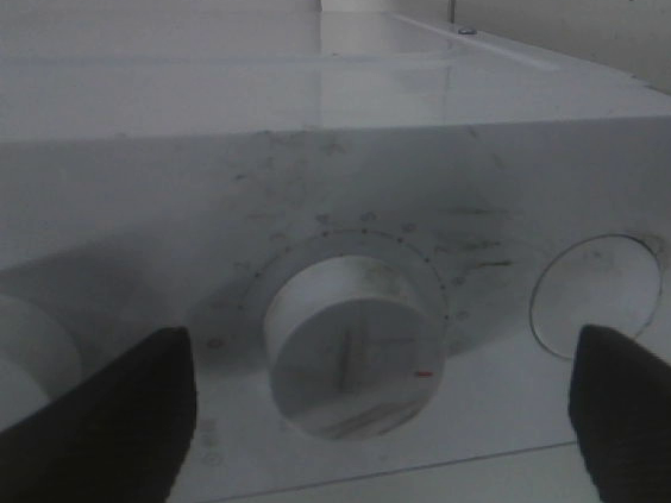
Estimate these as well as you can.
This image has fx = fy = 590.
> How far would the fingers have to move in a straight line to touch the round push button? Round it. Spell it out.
six centimetres
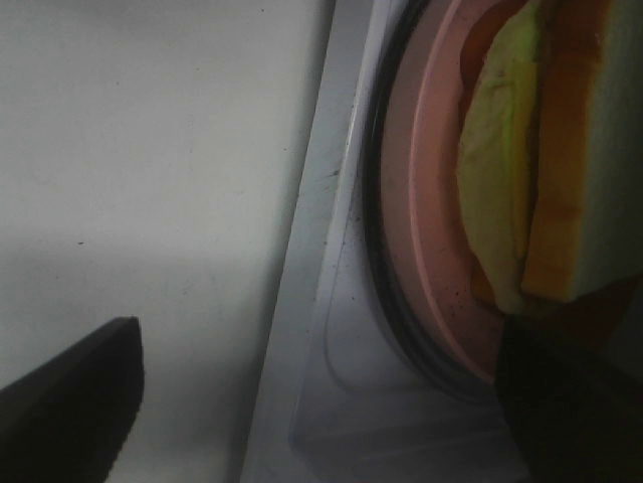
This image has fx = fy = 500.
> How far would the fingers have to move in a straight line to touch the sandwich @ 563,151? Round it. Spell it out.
thirteen centimetres
